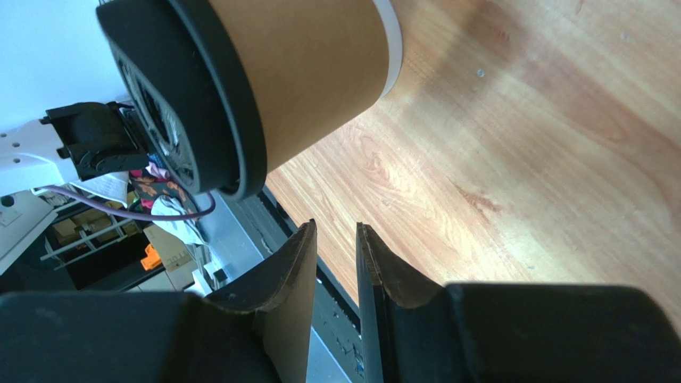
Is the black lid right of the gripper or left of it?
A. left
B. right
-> A
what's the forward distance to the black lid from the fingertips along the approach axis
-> 13 millimeters
